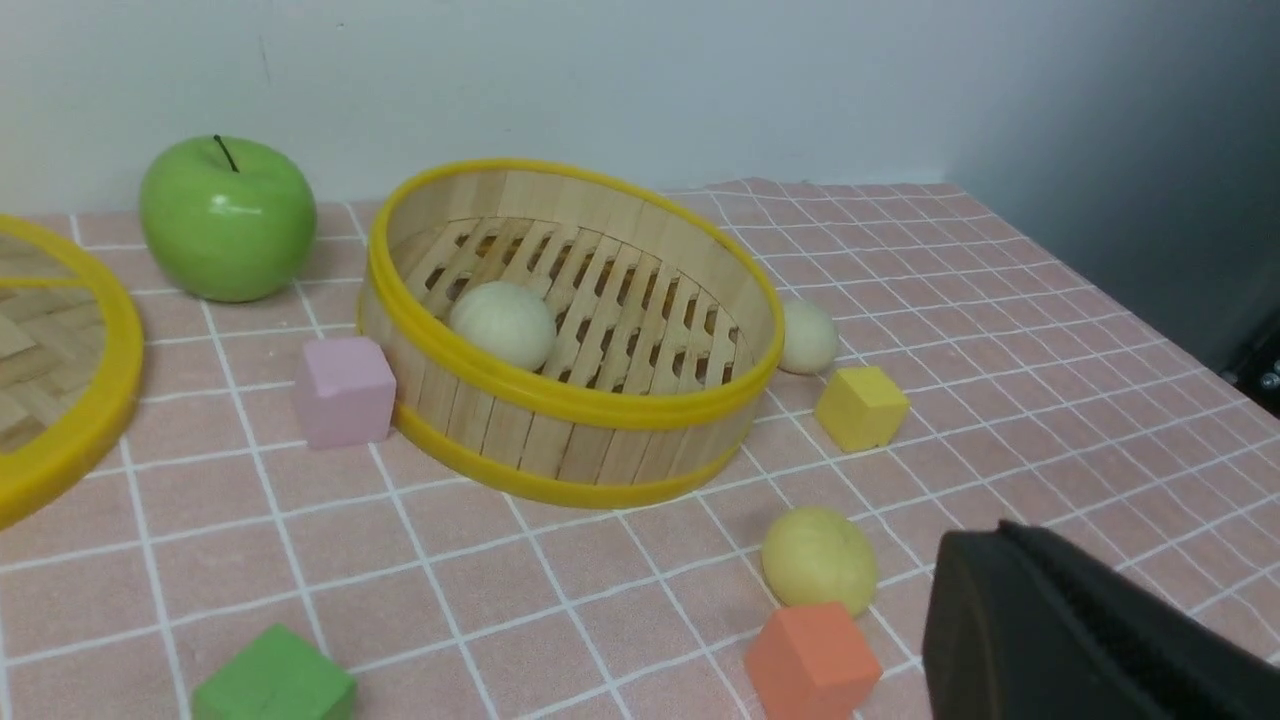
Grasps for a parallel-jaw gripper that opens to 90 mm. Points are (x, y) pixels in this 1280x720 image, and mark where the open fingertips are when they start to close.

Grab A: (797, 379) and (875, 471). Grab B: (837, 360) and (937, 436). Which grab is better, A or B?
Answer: A

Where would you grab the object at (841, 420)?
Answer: [[794, 384], [901, 466]]

